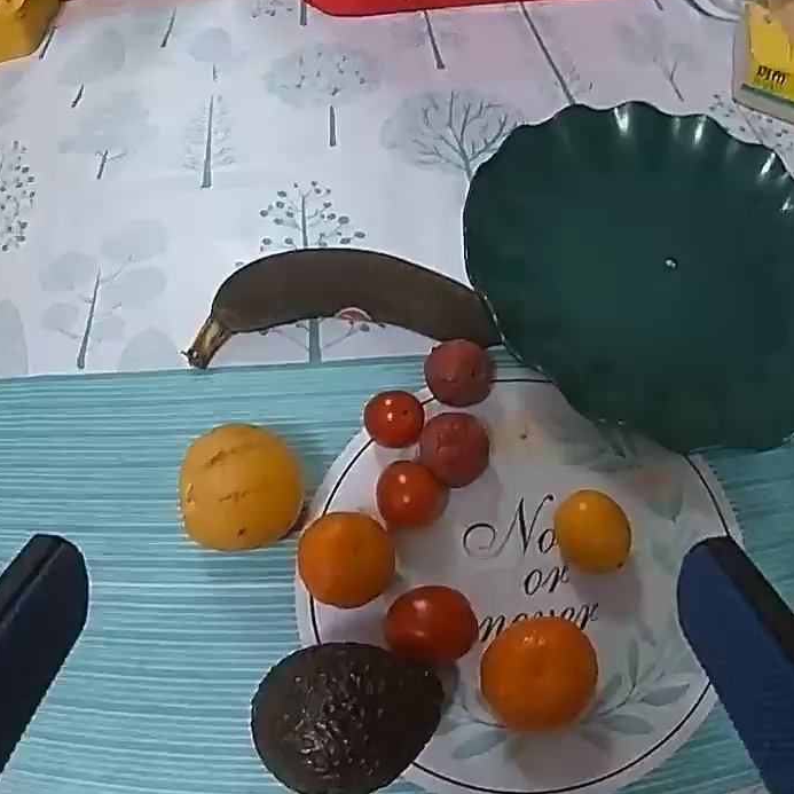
### Give me the width of the small yellow fruit @ (241, 479), please. Answer in a sentence.
The small yellow fruit @ (241, 479) is approximately 5.0 cm in width.

### What's the distance from my viewpoint to the red tomato @ (432, 625)? Answer in a sentence.
The red tomato @ (432, 625) sits 25.7 cm from the camera.

### Need to know the nearer one: the avocado or the small yellow fruit @ (241, 479). Answer in a sentence.
Comparing the avocado and the small yellow fruit @ (241, 479), the smaller distance from the camera belongs to the avocado.

